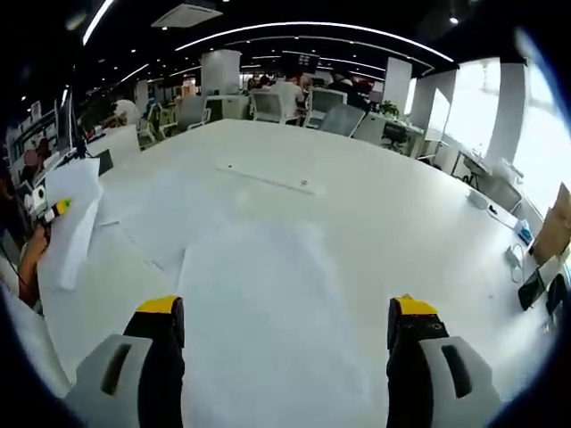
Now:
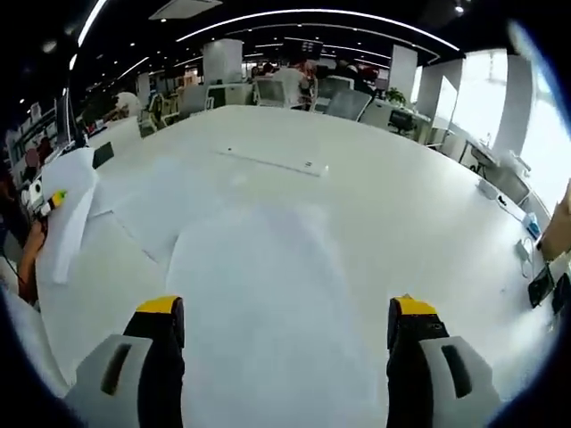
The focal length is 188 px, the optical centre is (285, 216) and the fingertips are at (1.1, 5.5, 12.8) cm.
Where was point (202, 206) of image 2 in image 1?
[205, 222]
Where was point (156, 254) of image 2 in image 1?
[164, 265]
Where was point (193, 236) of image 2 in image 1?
[197, 251]
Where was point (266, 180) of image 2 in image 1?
[265, 198]
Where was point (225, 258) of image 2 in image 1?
[228, 271]
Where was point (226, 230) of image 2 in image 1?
[228, 245]
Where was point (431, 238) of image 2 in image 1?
[421, 251]
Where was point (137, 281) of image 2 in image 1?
[146, 290]
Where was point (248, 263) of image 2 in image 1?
[250, 276]
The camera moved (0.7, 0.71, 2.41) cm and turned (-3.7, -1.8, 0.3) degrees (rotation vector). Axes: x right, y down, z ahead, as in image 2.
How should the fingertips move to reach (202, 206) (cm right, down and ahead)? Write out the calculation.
Same point in image 1: (205, 222)
Lens distortion: too large to triangulate
Depth ≈ 27.4 cm
Right of the camera ≈ -13.1 cm
Down from the camera ≈ -1.6 cm
From the fingertips = (right, down, depth) − fingertips = (-13.1, -1.6, 27.4) − (1.1, 5.5, 12.8) = (-14.2, -7.1, 14.6) cm
Between the fingers? no
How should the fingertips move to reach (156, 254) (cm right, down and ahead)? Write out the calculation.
Same point in image 1: (164, 265)
Lens distortion: too large to triangulate
Depth ≈ 20.1 cm
Right of the camera ≈ -17.0 cm
Down from the camera ≈ 5.0 cm
From the fingertips = (right, down, depth) − fingertips = (-17.0, 5.0, 20.1) − (1.1, 5.5, 12.8) = (-18.1, -0.5, 7.3) cm
Between the fingers? no
